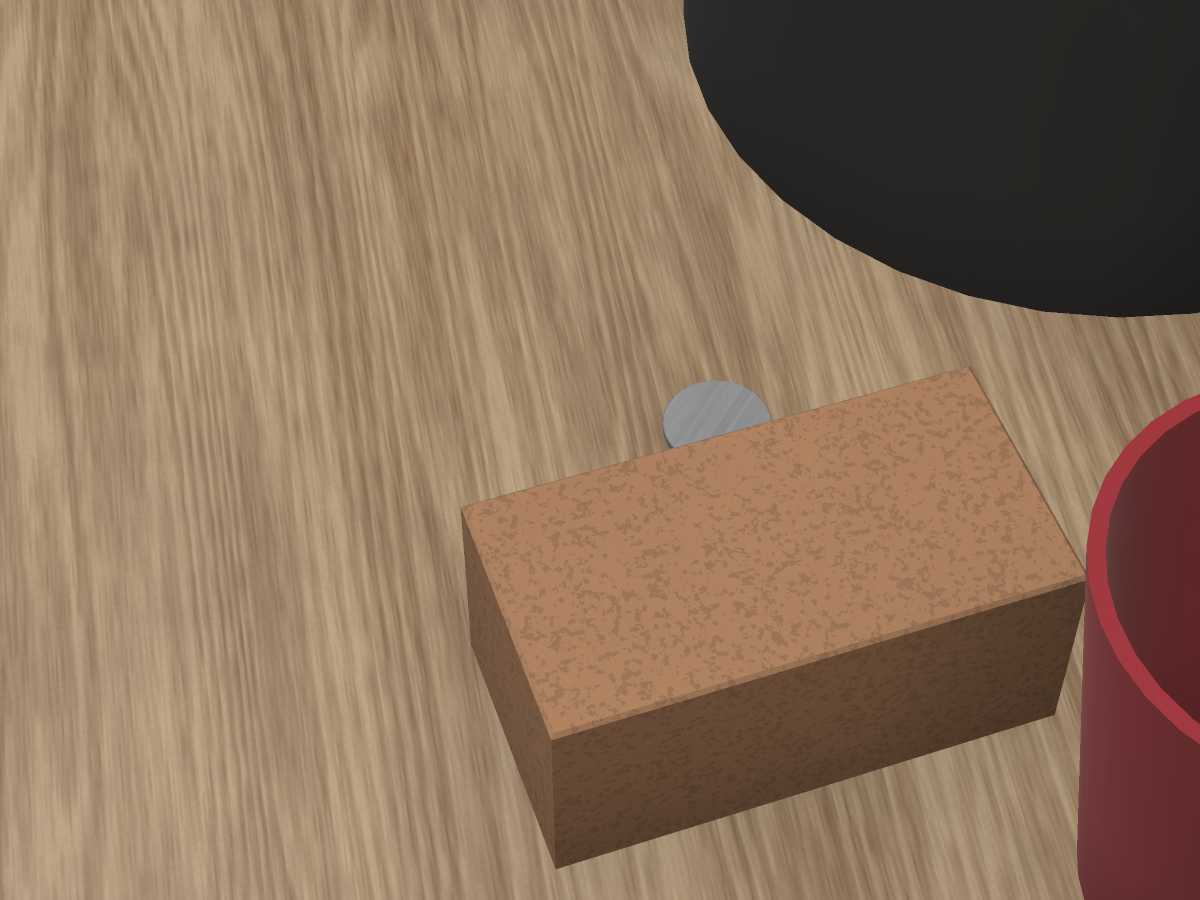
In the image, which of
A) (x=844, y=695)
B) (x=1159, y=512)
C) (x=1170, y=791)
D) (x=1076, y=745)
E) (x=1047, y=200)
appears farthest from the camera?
(x=1047, y=200)

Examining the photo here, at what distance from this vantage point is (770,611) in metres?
0.46

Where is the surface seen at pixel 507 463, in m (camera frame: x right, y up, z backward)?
(-0.020, -0.003, -0.543)

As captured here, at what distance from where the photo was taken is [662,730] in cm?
45.6

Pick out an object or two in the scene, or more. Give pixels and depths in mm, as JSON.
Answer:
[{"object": "box", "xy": [768, 612], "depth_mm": 461}]

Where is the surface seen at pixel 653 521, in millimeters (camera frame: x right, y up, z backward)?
(10, -13, -474)

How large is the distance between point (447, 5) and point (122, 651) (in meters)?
0.20

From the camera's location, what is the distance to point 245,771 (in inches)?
19.57

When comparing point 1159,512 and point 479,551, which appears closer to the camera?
point 1159,512

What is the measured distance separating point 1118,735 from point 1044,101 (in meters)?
0.16

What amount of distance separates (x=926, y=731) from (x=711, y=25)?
18.2 cm

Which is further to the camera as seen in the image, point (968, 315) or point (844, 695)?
point (968, 315)

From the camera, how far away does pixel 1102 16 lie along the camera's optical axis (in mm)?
496

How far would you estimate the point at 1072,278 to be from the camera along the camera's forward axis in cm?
55.9

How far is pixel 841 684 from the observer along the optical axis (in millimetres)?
465

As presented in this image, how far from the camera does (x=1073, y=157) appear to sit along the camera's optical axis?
1.733ft

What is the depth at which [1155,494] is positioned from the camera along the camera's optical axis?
1.422 feet

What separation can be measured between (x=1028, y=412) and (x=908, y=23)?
9.1 centimetres
